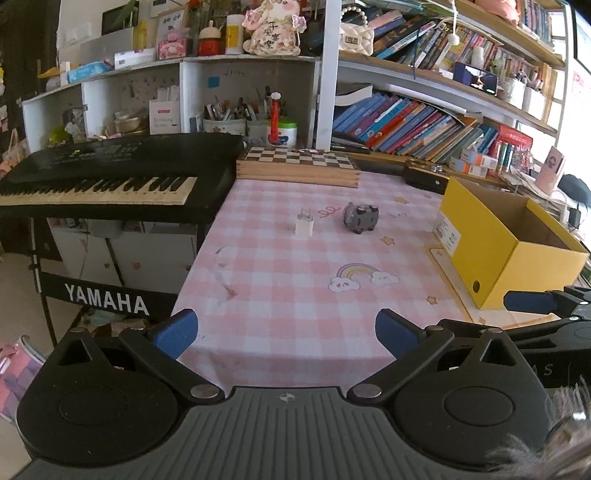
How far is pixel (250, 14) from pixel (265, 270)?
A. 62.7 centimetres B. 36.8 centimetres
A
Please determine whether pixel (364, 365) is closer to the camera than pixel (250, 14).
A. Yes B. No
A
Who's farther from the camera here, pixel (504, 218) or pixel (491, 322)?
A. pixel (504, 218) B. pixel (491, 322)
A
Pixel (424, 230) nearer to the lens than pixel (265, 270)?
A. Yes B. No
B
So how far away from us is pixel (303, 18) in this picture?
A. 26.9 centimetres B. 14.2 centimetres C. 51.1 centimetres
C
